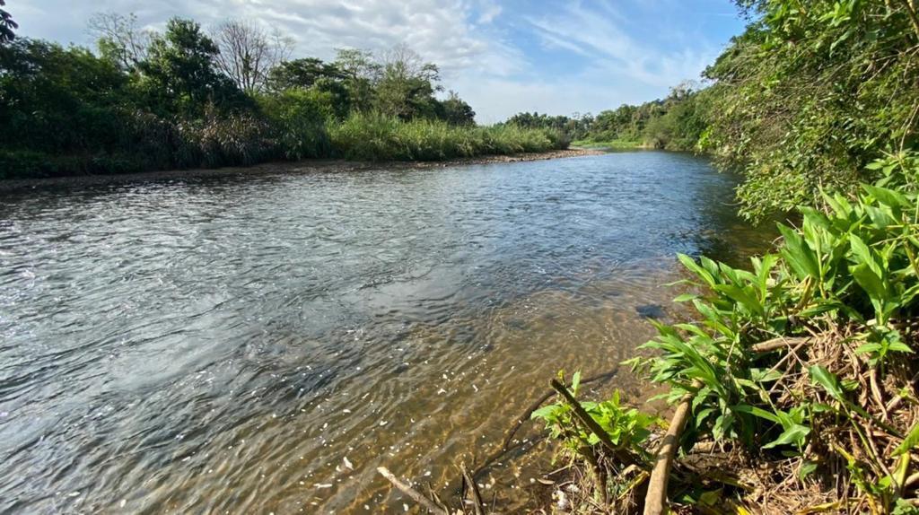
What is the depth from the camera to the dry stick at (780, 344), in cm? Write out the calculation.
Edges: (751, 348), (810, 337)
Real size parallel to the image plane ~ 29.3 cm
Apparent size = sqrt((810 - 751)**2 + (348 - 337)**2) = 60 px
Focal length ~ 400 px
Distance = focal length * real size / apparent size = 400 * 29.3 / 60 = 195.3 cm
